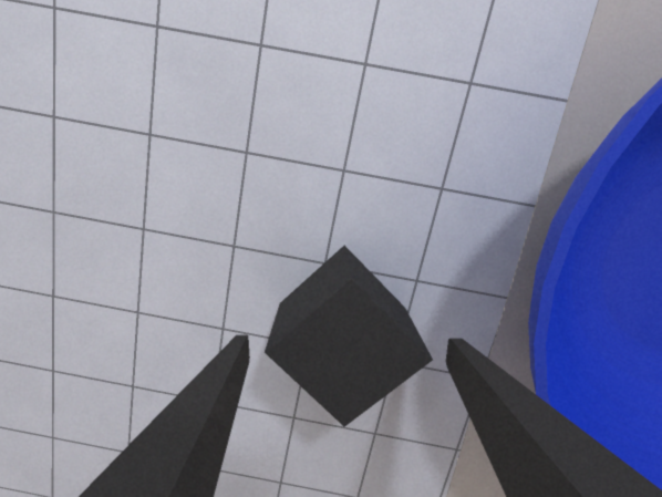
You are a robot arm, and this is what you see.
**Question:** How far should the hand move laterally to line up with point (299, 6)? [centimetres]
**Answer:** left by 1.8

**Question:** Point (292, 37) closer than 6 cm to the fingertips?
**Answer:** No.

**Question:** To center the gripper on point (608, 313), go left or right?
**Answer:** right

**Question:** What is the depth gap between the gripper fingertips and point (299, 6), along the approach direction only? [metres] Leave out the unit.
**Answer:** 0.036

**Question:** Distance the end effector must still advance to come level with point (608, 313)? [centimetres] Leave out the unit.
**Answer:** 2.4

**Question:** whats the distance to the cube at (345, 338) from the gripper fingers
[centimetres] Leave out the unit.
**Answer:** 1.1

